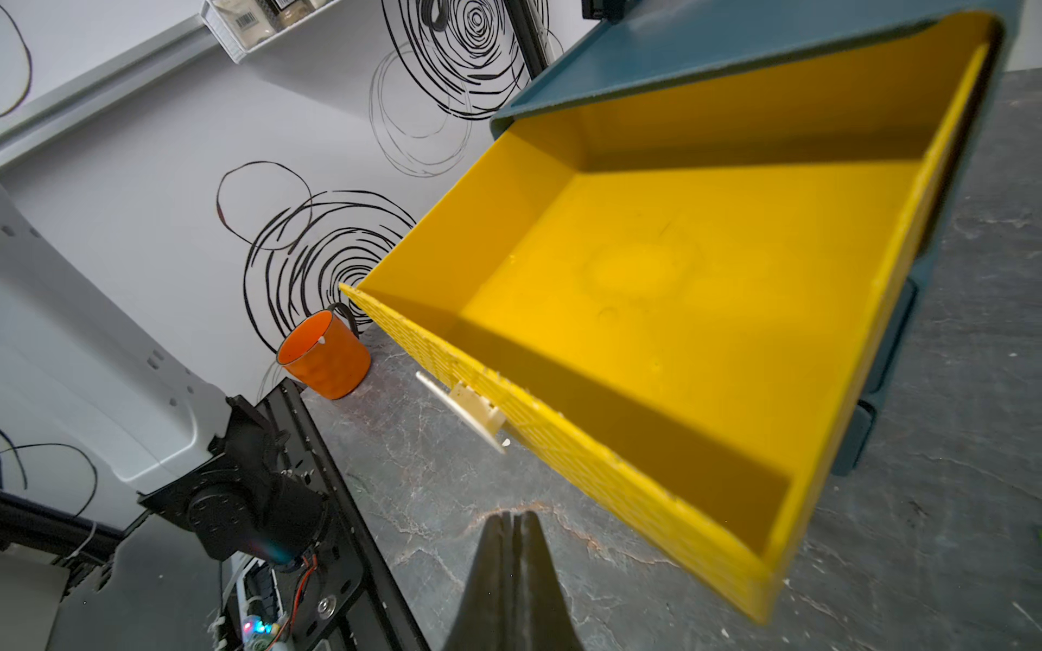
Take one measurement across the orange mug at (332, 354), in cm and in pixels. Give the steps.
Actual size ~ 11.4 cm
Endpoints: (301, 323), (360, 382)
Apparent size = sqrt((360 - 301)**2 + (382 - 323)**2) = 83 px
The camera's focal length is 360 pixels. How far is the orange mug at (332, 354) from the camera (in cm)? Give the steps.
Distance from the camera = focal length * actual size / apparent size = 360 * 11.4 / 83 = 49.4 cm
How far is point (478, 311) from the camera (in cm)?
22.1
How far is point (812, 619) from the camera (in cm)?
18.8
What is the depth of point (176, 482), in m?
0.258
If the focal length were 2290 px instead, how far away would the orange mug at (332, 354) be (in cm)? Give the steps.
Distance from the camera = focal length * actual size / apparent size = 2290 * 11.4 / 83 = 314.5 cm
